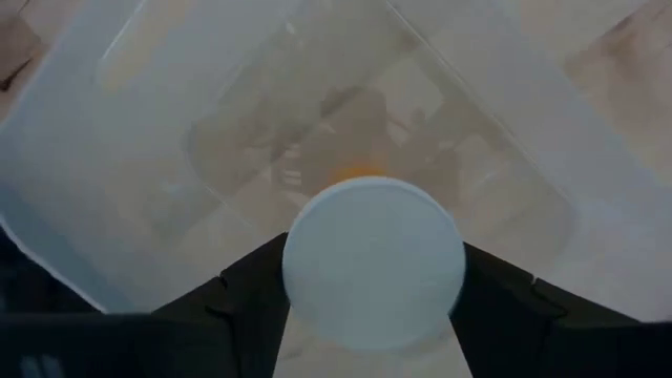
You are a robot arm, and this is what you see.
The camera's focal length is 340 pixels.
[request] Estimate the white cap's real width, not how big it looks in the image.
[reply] 4.4 centimeters
